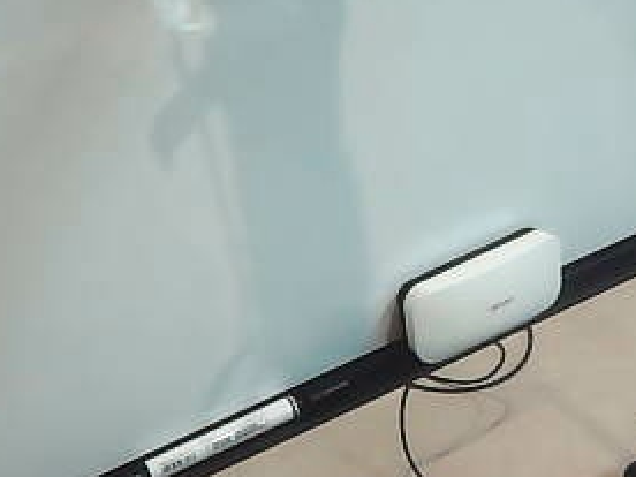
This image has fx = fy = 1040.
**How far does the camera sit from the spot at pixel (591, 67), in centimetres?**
about 74.0 centimetres

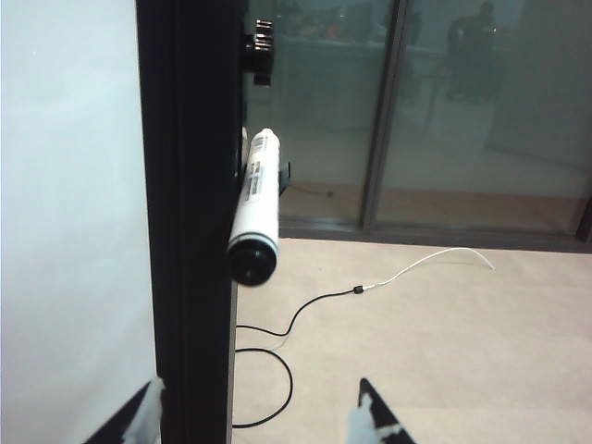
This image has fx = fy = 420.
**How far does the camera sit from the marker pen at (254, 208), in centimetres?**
about 13.8 centimetres

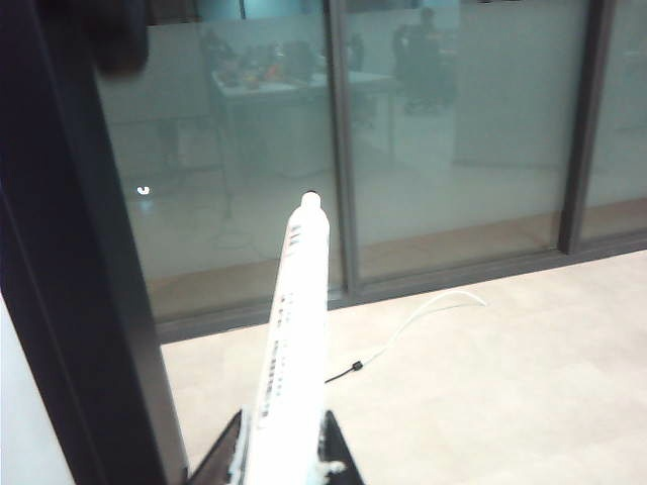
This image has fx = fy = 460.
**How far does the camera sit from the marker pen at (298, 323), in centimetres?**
about 11.6 centimetres

